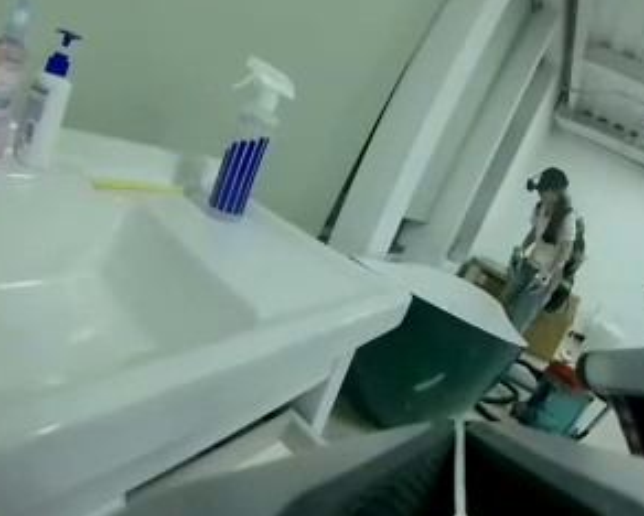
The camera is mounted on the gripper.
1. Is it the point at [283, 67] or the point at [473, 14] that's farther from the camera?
Probably the point at [473, 14].
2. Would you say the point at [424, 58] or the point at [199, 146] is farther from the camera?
I'd go with the point at [424, 58].
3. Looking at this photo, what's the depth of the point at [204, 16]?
Looks like 71.9 centimetres.
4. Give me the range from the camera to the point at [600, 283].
Maybe 312.0 centimetres.
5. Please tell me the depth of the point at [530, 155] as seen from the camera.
319.0 centimetres.
